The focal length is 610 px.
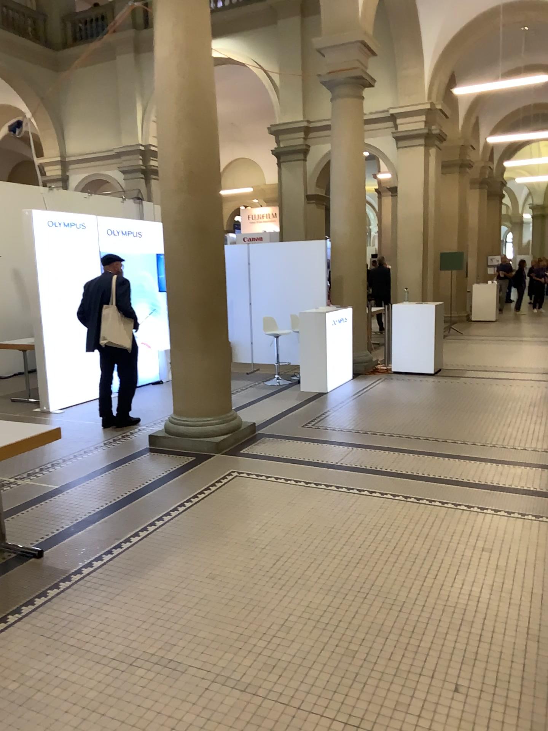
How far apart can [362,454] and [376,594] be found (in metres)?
1.96

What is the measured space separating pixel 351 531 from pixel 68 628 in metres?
1.63

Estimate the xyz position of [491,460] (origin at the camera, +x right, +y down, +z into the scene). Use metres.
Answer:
(1.61, 0.72, 4.52)

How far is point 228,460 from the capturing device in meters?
4.82

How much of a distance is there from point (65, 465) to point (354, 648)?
3129 mm

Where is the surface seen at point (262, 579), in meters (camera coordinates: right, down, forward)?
(-0.06, 1.08, 3.02)

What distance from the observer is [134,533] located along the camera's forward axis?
3.59 meters

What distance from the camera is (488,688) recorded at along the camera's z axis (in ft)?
7.26

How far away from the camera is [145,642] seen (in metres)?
2.54

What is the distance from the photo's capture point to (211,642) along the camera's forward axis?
253 cm

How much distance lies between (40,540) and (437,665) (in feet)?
7.67

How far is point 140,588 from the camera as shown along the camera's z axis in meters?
2.97

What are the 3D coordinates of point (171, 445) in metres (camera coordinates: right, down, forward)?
(-0.85, 0.67, 4.97)

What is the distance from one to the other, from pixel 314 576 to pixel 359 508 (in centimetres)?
93

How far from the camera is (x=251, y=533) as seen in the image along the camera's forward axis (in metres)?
3.55

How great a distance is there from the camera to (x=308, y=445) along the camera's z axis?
197 inches

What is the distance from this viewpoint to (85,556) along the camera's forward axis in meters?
3.32

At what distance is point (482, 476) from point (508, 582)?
1.40 m
